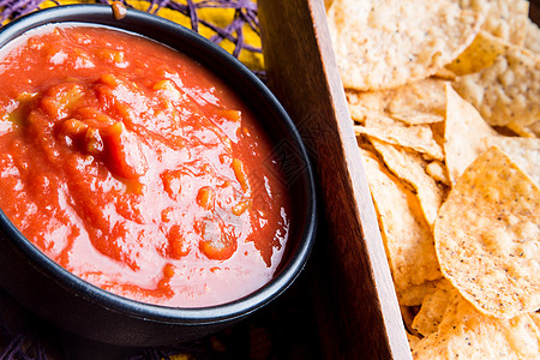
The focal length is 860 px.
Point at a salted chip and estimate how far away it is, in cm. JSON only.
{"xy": [401, 227], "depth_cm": 32.7}
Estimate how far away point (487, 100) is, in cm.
38.3
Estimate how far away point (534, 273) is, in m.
0.319
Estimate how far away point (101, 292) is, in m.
0.247
